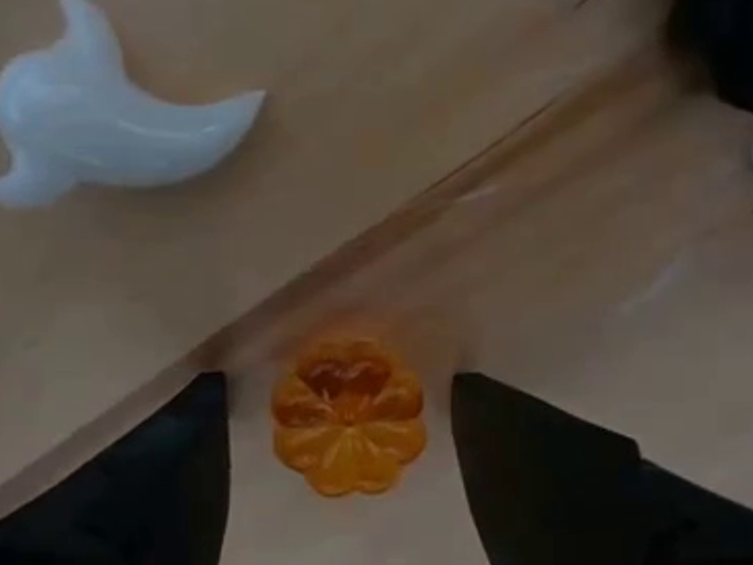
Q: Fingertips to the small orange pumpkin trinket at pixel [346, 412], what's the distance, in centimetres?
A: 1.0cm.
